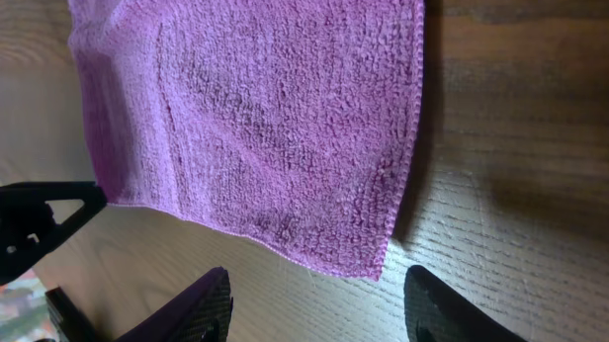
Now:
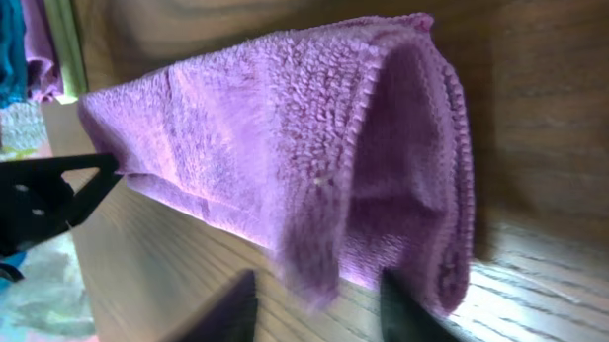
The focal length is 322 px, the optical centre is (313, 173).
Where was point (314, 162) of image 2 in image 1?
moved
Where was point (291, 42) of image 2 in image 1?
out of view
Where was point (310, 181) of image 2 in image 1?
moved
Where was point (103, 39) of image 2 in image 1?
out of view
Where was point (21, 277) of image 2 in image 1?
out of view
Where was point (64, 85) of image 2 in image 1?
out of view
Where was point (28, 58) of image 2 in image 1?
out of view
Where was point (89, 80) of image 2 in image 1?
out of view
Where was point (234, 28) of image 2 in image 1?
out of view
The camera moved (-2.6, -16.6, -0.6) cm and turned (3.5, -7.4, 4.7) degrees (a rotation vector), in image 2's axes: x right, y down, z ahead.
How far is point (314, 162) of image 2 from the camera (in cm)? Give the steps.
In image 1: it moved, so can't triangulate
Estimated depth ≈ 8.3 cm
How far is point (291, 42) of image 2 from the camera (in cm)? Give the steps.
In image 1: out of view, so can't triangulate
Estimated depth ≈ 8.9 cm
